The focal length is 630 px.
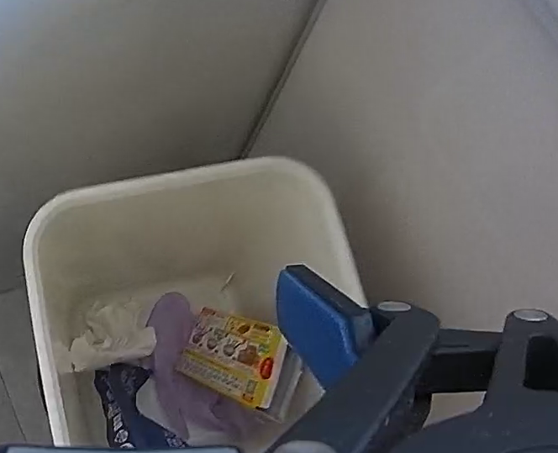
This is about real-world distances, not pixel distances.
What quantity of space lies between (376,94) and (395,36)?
50 millimetres

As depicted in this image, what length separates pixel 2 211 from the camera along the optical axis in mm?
489

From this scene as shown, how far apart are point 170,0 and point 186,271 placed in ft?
0.81

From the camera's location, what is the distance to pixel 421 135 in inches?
14.85

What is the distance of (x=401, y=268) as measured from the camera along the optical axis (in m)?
0.45

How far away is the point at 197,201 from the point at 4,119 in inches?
5.58

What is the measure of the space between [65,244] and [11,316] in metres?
0.41

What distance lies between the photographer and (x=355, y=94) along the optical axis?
42.1cm

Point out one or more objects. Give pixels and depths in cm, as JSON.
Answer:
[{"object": "cream bin", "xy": [302, 197], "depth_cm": 41.8}]

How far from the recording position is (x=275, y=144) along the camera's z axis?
0.56 metres

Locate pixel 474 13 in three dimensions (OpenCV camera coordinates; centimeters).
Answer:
(10.5, -10.4, 29.5)

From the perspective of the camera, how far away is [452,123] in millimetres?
349

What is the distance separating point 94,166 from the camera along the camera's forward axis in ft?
1.61

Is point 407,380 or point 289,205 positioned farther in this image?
point 289,205

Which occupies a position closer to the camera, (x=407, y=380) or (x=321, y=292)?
(x=407, y=380)

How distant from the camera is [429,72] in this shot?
347mm

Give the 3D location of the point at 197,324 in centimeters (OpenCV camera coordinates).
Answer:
(-6.4, 8.1, 50.0)

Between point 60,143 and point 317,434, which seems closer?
point 317,434
